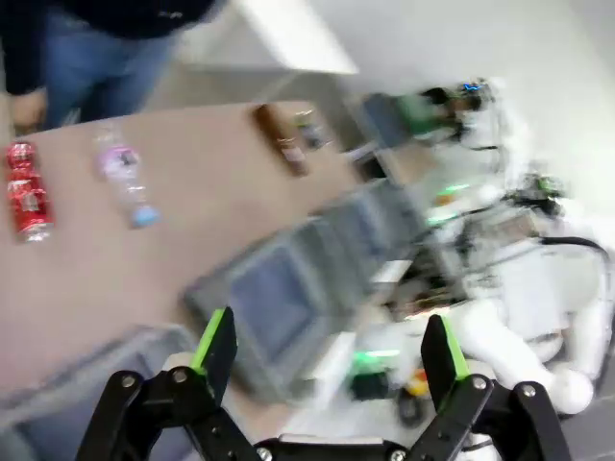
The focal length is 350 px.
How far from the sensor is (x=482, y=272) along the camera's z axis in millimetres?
1818

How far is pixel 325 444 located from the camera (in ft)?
0.276

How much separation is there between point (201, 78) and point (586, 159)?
317.7 cm

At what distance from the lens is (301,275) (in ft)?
2.263

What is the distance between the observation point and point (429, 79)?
2851 mm

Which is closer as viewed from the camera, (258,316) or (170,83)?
(258,316)

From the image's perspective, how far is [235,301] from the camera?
0.563 m

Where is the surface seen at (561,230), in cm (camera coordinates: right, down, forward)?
(63.0, -1.4, 70.6)

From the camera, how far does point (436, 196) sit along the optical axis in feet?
6.748

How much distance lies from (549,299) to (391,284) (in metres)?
1.327

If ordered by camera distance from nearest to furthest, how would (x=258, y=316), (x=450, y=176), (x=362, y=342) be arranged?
1. (x=258, y=316)
2. (x=362, y=342)
3. (x=450, y=176)

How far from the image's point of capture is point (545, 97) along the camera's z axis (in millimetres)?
2361

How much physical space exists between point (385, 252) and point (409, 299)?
1236 millimetres

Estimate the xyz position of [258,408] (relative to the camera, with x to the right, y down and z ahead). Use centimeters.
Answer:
(-8.1, 28.3, 51.9)

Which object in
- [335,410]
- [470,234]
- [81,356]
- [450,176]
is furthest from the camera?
[450,176]

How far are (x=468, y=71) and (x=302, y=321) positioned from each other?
293.8 cm

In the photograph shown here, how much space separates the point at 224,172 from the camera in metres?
0.666

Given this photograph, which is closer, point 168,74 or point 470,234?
point 168,74

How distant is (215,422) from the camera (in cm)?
8.7

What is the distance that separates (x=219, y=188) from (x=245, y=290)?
199mm

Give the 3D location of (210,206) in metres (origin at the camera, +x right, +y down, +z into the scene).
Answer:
(-0.174, -0.052, 0.609)

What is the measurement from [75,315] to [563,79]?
3428 millimetres
